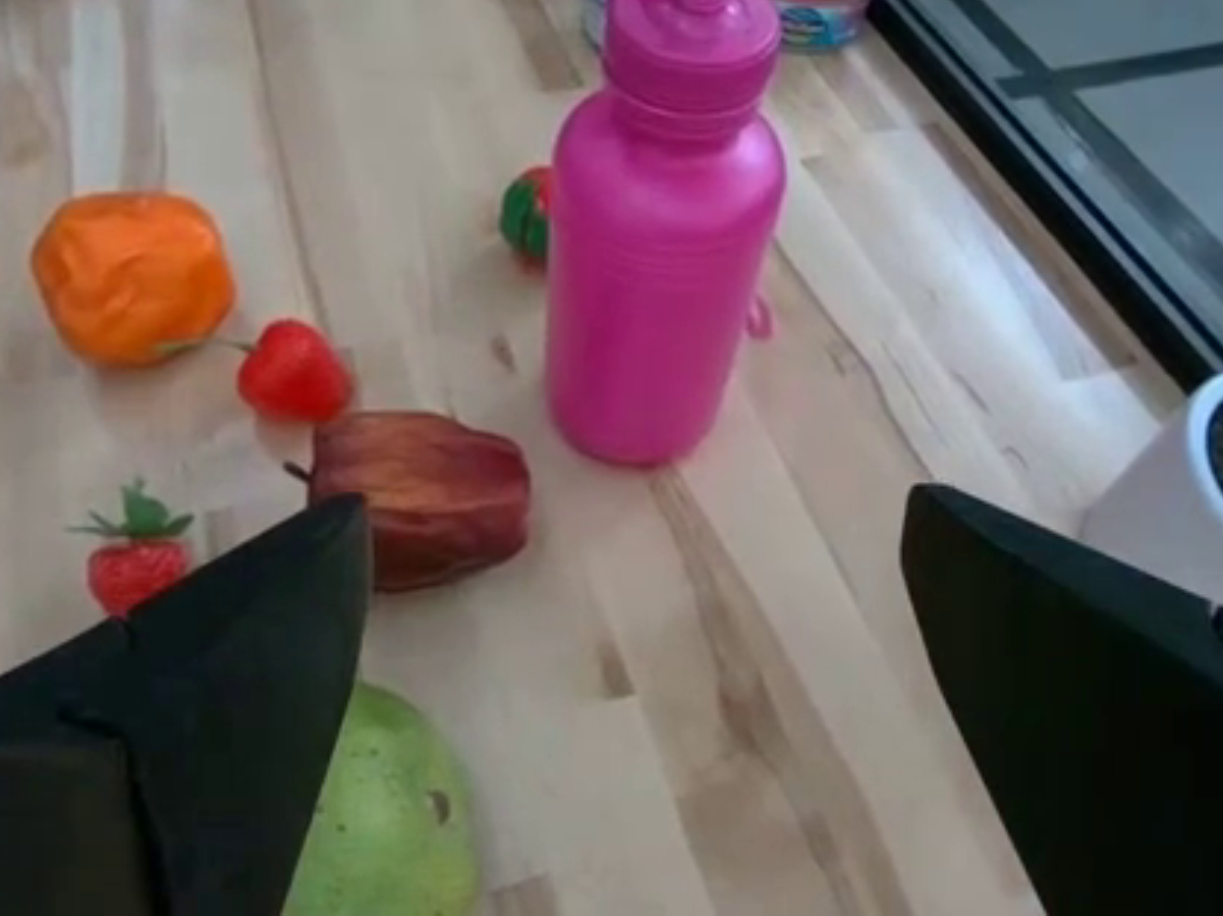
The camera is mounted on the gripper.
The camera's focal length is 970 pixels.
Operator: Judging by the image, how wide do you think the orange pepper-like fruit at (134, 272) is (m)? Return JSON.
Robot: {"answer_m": 0.067}
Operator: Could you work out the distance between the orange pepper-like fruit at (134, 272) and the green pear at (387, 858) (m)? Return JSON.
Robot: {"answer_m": 0.234}
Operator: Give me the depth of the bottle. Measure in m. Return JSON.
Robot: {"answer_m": 0.266}
